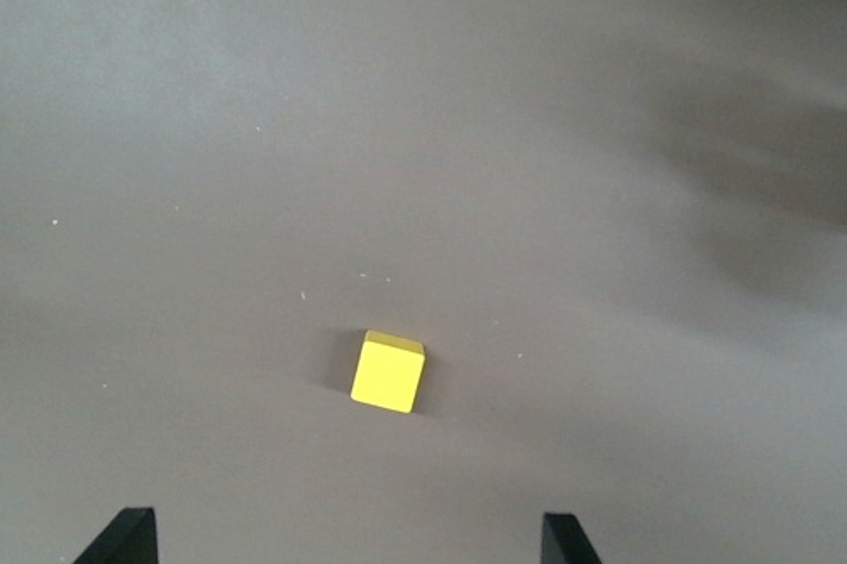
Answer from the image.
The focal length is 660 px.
What is the forward (approach-axis) distance from the jaw tips to the yellow block at <390, 373>? I need it in metres. Round it. Return JSON.
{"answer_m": 0.36}
Follow the gripper's pointing line: does it get within 0.035 meters of the yellow block at <390, 373>? Return JSON.
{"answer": false}
